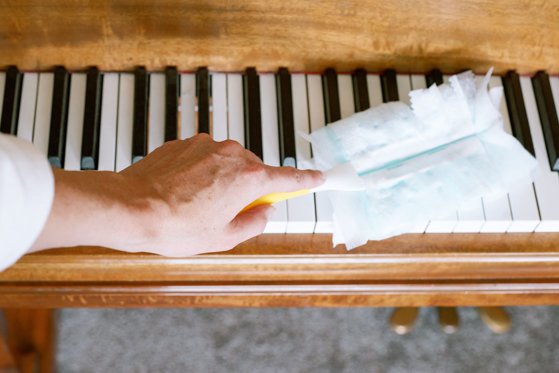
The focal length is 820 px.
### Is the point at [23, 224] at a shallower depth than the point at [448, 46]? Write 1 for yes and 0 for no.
1

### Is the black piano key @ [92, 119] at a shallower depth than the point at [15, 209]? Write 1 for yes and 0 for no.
0

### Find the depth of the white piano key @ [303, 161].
0.751 m

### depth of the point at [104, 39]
0.726 m

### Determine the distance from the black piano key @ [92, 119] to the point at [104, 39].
0.073 m

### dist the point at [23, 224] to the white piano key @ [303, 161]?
0.293 m

